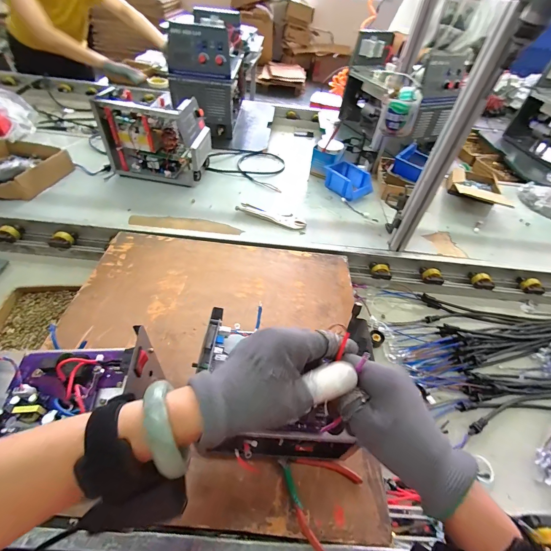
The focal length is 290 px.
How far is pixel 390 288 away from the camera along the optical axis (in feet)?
2.70

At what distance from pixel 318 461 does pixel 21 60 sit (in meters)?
2.21

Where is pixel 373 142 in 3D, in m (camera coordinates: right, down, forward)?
(0.366, -0.500, 1.082)

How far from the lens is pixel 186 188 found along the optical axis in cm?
96.6

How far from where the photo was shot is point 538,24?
0.43 metres

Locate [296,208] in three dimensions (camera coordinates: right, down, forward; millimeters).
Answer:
(67, -215, 922)

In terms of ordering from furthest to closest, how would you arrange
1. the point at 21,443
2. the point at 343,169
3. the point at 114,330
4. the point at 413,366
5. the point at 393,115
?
the point at 343,169 > the point at 413,366 > the point at 114,330 > the point at 393,115 > the point at 21,443

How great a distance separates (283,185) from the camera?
107.8 cm

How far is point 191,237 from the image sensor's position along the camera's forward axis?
2.687ft

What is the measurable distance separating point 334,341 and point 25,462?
249mm

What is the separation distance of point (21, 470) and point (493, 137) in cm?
213.7

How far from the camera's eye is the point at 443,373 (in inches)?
26.48

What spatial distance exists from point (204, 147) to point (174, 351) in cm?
65.5

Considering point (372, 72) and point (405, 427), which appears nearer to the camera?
point (405, 427)

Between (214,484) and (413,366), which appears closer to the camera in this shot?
(214,484)

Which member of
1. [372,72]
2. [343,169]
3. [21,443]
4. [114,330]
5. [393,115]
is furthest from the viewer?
[372,72]

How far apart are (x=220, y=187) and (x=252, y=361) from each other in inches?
33.17

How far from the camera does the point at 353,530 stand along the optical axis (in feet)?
1.35

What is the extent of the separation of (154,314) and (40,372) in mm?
254

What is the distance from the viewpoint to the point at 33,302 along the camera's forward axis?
68.9 cm

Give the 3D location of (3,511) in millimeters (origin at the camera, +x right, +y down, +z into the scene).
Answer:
(-183, 159, 196)

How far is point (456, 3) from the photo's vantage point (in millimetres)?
1278
